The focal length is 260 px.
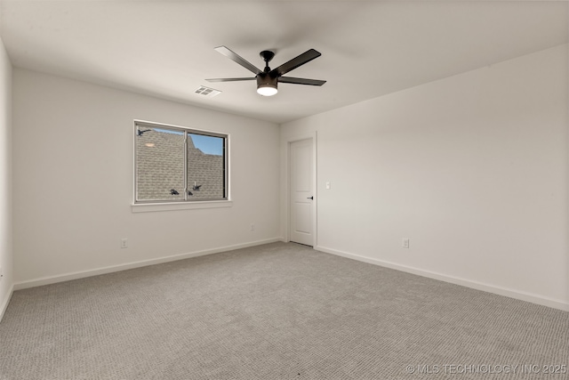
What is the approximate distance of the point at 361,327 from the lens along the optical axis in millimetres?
2133

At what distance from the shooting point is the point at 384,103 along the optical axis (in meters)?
3.82

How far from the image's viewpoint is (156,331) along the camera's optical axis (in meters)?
2.09

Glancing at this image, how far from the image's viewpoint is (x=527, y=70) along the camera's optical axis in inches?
105

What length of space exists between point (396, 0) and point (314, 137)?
9.84 ft

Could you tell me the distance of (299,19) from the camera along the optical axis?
207 cm

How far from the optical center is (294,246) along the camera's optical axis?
5.08 meters

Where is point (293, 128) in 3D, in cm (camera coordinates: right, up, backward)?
(19, 124, -527)

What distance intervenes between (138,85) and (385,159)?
11.7 feet

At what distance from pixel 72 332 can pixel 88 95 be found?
9.19 ft

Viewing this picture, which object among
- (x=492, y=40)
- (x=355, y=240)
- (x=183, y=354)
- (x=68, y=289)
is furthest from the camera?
(x=355, y=240)

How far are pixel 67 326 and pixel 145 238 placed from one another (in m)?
1.75

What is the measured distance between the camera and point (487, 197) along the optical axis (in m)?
2.89

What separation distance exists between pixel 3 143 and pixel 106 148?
1.09 meters

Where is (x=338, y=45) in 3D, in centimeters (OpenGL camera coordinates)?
(51, 136, -248)

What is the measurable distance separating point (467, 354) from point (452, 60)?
2721 millimetres

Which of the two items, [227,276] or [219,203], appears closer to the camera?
[227,276]

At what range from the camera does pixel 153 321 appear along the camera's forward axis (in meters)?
2.25

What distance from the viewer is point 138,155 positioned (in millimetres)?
3875

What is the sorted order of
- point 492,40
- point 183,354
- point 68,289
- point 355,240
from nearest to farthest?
1. point 183,354
2. point 492,40
3. point 68,289
4. point 355,240

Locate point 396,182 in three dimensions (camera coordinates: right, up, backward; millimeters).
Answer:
(1581, 101, -3703)

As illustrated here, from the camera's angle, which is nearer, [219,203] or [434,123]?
[434,123]

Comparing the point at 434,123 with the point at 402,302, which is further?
the point at 434,123
